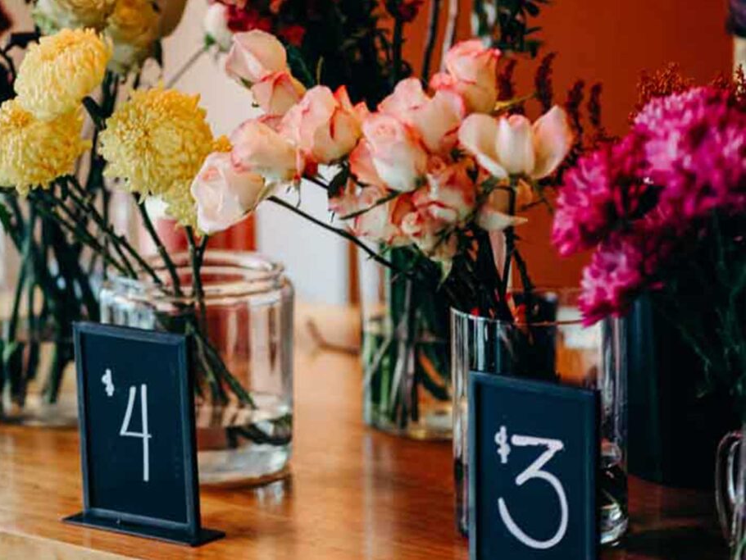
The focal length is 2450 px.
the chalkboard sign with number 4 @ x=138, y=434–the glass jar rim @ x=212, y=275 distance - 0.31 m
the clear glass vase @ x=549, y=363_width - 0.17 m
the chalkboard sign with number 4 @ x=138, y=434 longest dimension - 0.18 m
